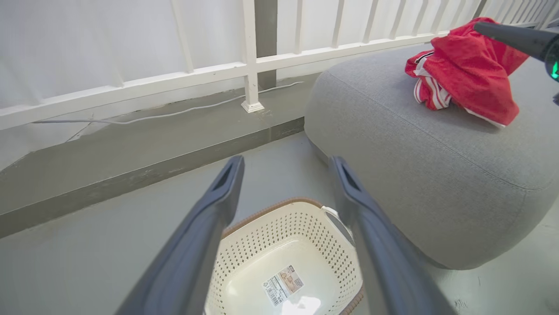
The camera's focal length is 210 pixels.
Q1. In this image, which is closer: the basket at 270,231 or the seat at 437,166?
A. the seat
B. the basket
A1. A.

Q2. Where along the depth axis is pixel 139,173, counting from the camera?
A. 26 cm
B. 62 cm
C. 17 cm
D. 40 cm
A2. B.

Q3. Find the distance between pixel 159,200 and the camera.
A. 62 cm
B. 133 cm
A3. A.

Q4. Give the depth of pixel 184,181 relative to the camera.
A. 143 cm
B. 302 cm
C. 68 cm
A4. C.

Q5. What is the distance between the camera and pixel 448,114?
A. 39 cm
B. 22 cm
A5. A.

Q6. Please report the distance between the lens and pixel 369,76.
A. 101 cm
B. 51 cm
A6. B.

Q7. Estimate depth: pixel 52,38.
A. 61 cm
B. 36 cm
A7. A.

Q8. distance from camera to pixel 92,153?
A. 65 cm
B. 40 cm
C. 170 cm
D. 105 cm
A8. A.

